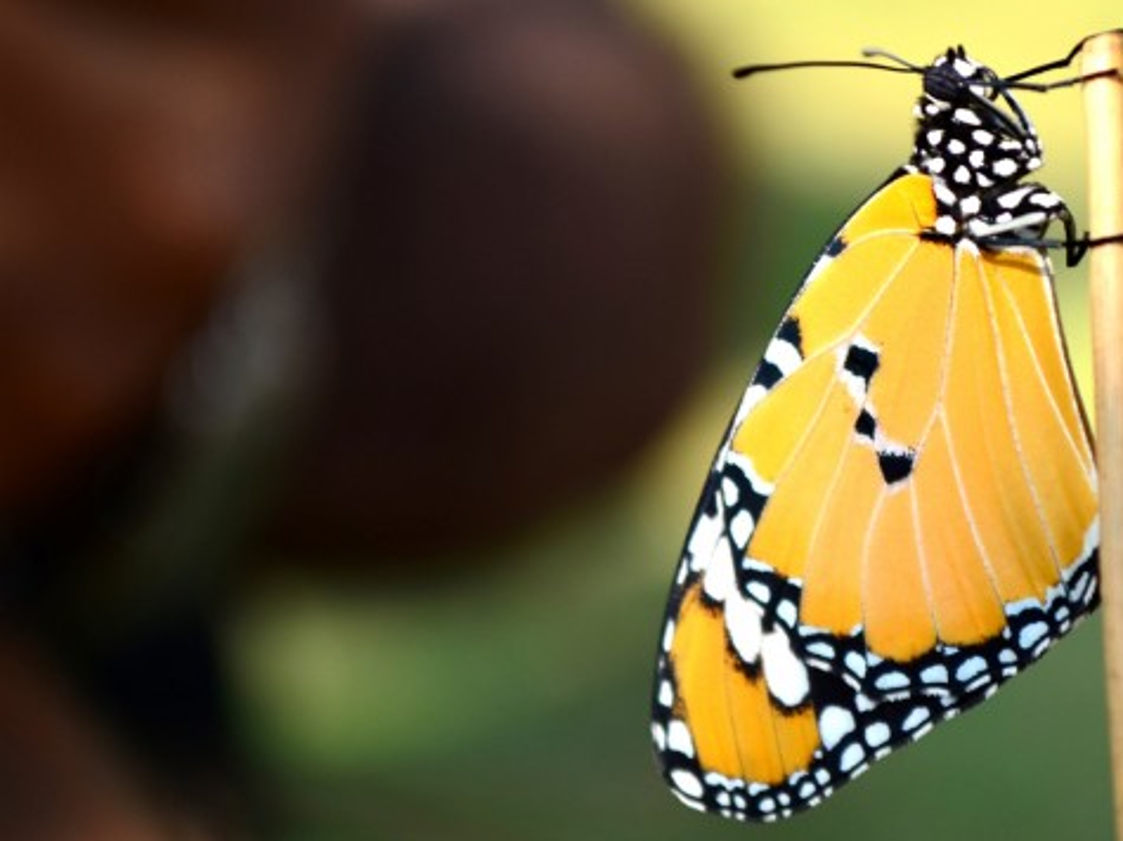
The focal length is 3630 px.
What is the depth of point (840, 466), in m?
0.227
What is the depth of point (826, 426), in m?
0.228
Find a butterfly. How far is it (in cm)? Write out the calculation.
Pixel: (887, 473)
Edge pixels: (767, 813), (1050, 62)
Span in the image = √((1050 - 767)² + (813 - 62)²) = 803 px
Actual span ≈ 5.0 cm
Depth = focal length · actual span / span in the image = 3630 · 5.0 / 803 = 22.6 cm
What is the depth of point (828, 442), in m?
0.228
